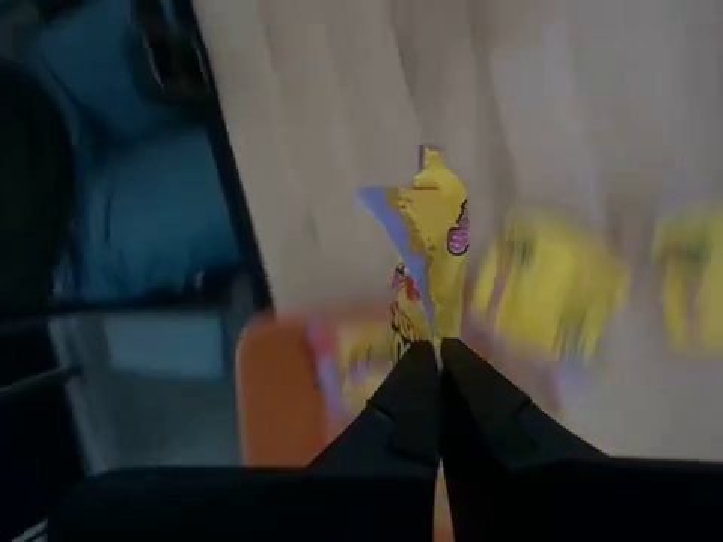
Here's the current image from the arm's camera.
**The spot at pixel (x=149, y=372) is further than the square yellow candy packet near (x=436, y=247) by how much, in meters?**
0.660 m.

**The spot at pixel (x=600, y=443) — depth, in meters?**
0.280 m.

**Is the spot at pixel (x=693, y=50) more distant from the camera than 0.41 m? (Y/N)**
N.

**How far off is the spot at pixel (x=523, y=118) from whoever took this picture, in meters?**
0.270 m.

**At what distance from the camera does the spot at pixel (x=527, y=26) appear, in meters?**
0.260 m.

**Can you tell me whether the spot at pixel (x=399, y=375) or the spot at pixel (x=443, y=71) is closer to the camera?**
The spot at pixel (x=399, y=375).

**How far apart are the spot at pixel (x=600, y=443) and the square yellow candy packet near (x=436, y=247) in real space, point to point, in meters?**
0.233 m.

